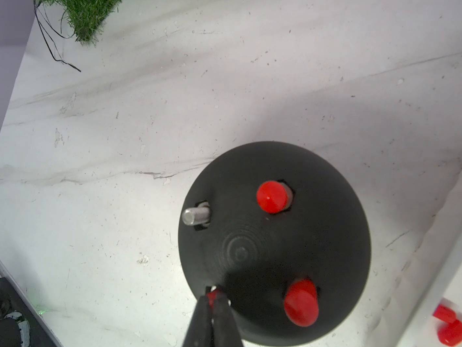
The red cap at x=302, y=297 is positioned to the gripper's right.
